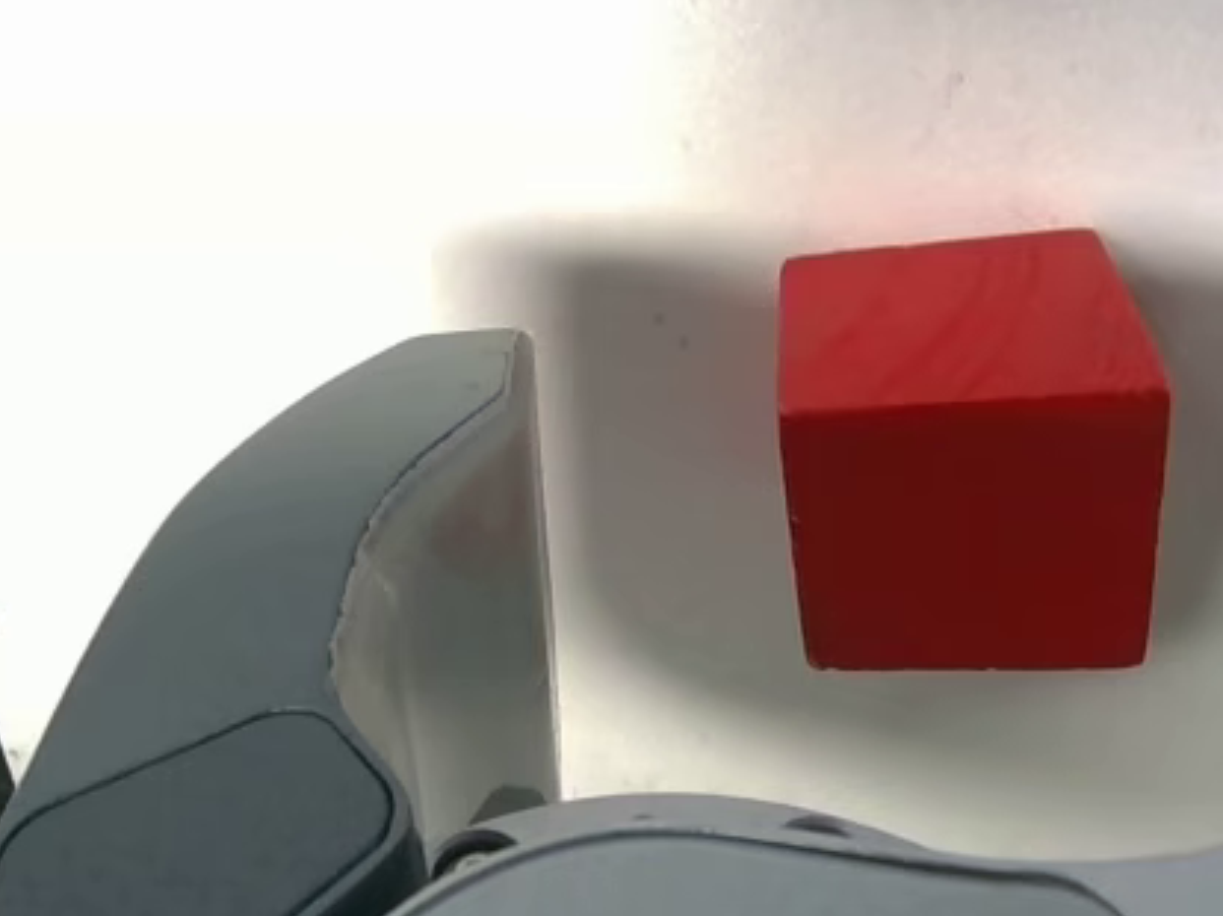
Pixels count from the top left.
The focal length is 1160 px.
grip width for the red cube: 4 centimetres
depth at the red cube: 12 centimetres
